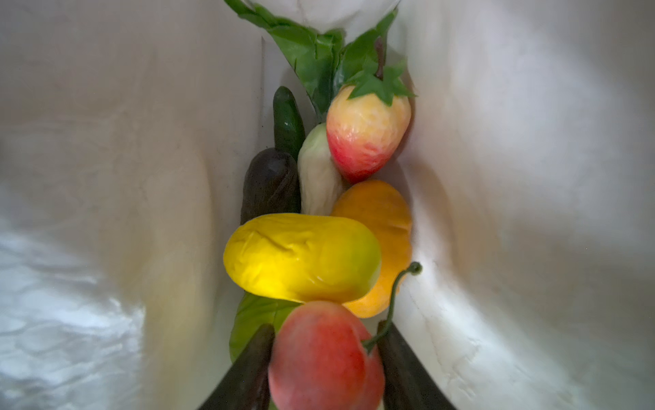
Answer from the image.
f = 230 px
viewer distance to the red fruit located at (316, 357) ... 72 millimetres
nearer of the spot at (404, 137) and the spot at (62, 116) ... The spot at (62, 116)
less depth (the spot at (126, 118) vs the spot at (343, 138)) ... The spot at (126, 118)
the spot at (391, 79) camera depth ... 128 millimetres
